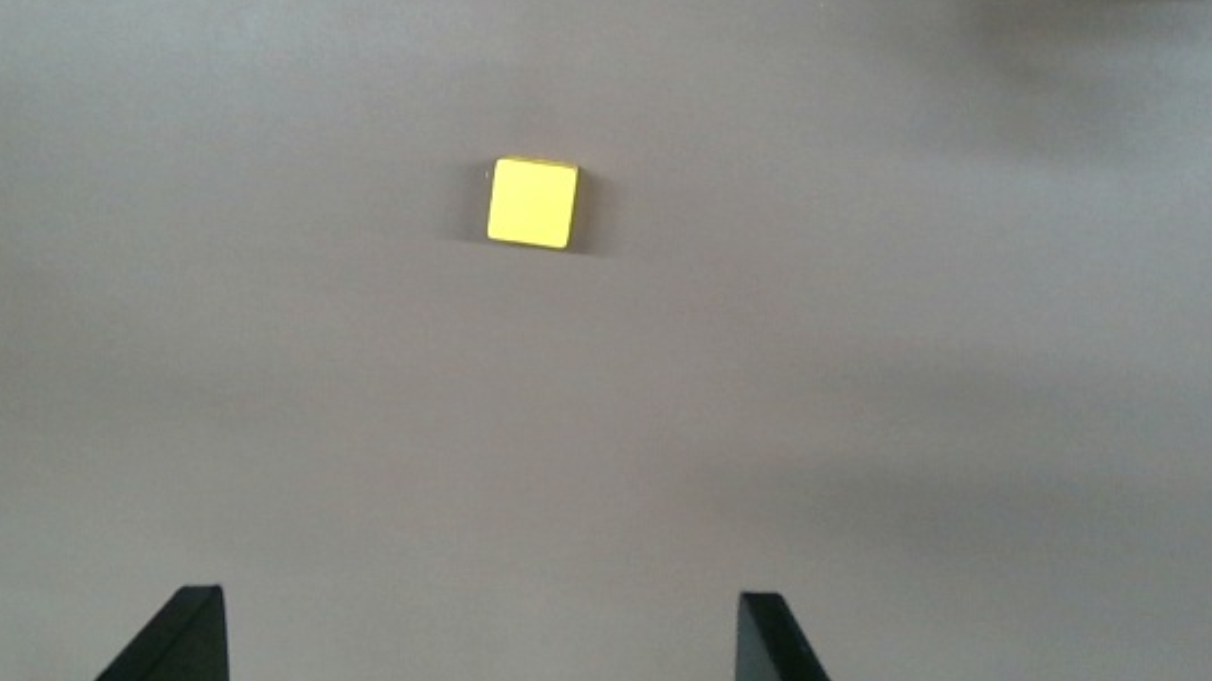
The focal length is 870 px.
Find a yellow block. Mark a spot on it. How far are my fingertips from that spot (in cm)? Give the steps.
Where the fingertips would meet: pixel (490, 614), depth ≈ 16.4 cm
Yellow block: pixel (534, 192), depth ≈ 54.0 cm
Forward = object depth - fingertip depth = 54.0 - 16.4 = 37.6 cm
Right of the fingertips ≈ 0.2 cm
Down from the fingertips ≈ -12.5 cm
Straight-line distance = √(forward² + right² + down²) = √(37.6² + 0.2² + (-12.5)²) = 39.6 cm
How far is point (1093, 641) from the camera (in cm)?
61.7
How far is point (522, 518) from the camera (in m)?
0.634
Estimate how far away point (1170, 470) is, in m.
0.588
